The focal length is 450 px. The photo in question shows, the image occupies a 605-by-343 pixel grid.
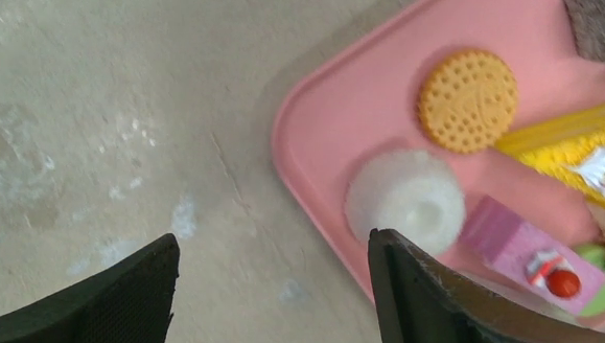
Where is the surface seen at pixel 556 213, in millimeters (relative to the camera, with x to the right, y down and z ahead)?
(139, 23, 243)

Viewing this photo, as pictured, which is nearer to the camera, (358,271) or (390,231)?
(390,231)

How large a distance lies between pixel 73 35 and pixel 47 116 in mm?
37

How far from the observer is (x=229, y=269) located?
22.7cm

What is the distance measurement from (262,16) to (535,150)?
0.14 m

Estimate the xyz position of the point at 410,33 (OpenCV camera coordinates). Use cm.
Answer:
(4.9, -6.3, 20.3)

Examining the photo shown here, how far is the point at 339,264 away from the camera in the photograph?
0.24 metres

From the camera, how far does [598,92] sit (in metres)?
0.23

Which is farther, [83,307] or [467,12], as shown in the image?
[467,12]

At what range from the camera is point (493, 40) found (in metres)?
0.21

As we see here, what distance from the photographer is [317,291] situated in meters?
0.24

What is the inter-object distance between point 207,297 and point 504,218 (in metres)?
0.15

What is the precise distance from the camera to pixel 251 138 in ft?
0.68

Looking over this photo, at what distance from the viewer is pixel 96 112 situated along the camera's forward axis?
0.19m

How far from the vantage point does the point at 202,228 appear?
0.22 meters

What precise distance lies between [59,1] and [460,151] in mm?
185

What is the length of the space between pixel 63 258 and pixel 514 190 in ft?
0.75

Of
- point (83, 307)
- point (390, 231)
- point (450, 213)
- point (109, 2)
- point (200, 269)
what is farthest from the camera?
point (200, 269)

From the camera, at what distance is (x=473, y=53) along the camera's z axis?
199mm

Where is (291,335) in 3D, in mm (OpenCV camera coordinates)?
(-6, 89, 246)

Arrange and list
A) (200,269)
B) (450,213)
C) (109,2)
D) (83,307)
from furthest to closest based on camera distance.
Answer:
(200,269) → (450,213) → (109,2) → (83,307)

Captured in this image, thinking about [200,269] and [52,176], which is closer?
[52,176]

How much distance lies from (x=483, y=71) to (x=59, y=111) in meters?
0.19
